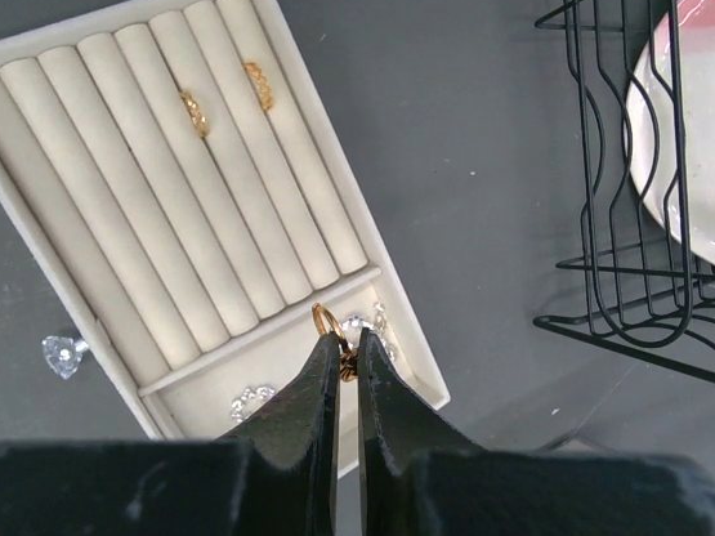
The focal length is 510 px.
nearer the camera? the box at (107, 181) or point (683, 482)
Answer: point (683, 482)
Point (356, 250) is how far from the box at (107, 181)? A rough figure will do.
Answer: 116 mm
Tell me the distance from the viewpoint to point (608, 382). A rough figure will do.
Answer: 351 mm
